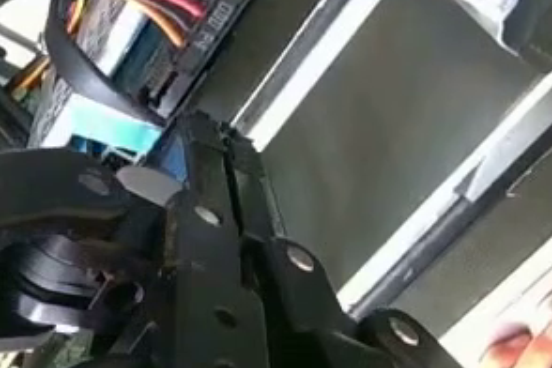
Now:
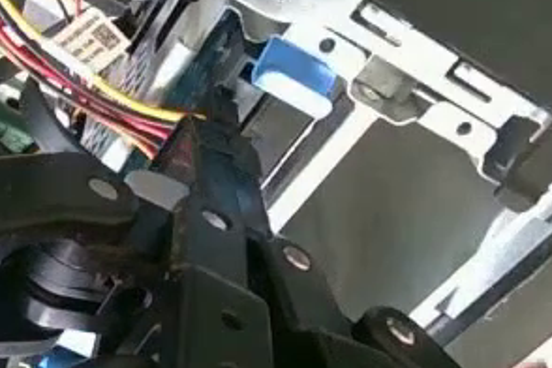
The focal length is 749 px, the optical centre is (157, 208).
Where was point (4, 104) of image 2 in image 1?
out of view
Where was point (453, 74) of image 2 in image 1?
out of view
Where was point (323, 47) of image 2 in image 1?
out of view
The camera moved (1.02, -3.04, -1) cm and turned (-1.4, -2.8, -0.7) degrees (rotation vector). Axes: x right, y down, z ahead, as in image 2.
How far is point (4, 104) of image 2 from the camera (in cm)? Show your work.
Same point in image 1: out of view, so can't triangulate
Estimated depth ≈ 32.7 cm
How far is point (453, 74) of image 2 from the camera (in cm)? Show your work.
Same point in image 1: out of view, so can't triangulate
Estimated depth ≈ 13.7 cm
